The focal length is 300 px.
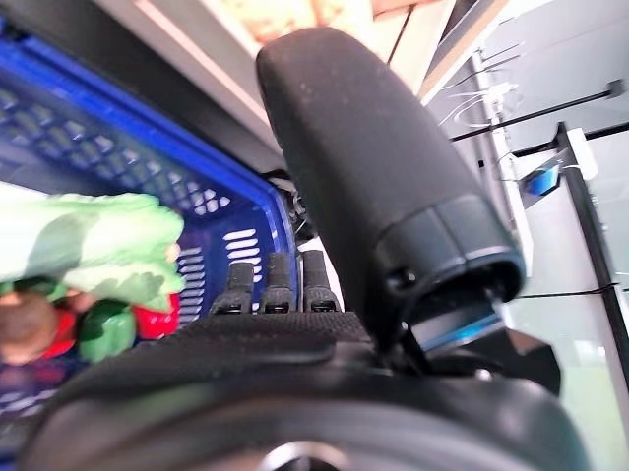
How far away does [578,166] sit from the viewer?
1.48 metres

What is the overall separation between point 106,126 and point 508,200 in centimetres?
135.2

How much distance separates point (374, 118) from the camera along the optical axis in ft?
0.21

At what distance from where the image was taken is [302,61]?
78 mm

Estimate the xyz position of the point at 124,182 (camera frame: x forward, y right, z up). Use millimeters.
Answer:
(376, -241, 68)

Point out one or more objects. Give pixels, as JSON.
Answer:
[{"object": "cabbage", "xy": [88, 246]}]

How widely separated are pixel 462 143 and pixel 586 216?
2.504ft

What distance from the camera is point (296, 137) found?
73mm

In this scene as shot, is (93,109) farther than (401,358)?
Yes

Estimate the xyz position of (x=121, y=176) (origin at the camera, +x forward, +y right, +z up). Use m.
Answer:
(0.365, -0.238, 0.073)

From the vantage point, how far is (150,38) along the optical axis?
0.27m

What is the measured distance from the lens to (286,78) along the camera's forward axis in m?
0.08

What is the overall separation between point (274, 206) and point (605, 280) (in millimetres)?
1817

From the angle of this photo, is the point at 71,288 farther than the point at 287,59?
Yes

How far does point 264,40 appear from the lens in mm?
295

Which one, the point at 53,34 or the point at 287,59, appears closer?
the point at 287,59

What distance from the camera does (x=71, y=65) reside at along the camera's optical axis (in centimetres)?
25.1

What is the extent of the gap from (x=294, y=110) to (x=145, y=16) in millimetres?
258
